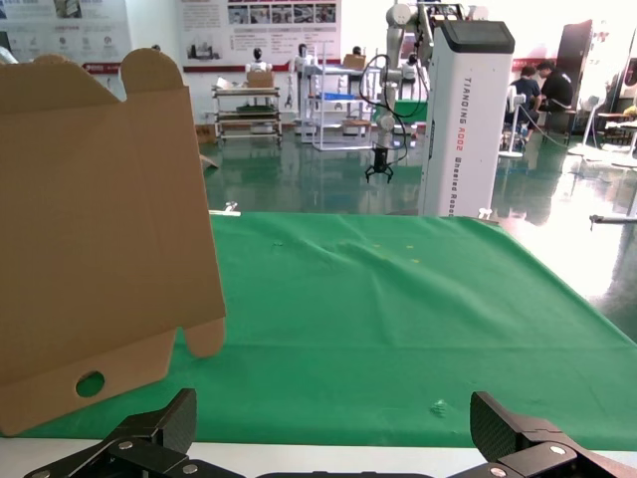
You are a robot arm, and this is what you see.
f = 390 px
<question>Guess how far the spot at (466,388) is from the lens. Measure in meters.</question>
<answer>About 0.387 meters from the camera.</answer>
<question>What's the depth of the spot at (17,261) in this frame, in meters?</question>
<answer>0.347 meters or so.</answer>
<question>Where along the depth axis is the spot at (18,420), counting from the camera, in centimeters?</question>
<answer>34.9 centimeters from the camera.</answer>
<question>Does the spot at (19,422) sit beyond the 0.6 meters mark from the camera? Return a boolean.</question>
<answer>false</answer>
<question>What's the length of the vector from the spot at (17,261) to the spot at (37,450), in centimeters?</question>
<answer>The distance is about 16.3 centimeters.</answer>
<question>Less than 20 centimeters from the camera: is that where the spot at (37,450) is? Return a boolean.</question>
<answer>false</answer>
